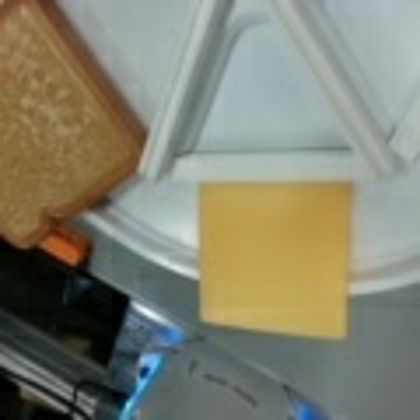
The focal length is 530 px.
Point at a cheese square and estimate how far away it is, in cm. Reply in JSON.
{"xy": [274, 257], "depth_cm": 21.5}
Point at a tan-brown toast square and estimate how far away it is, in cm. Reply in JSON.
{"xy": [50, 117], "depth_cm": 21.8}
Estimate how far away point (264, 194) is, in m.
0.21
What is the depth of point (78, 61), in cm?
21.0
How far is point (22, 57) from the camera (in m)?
0.21
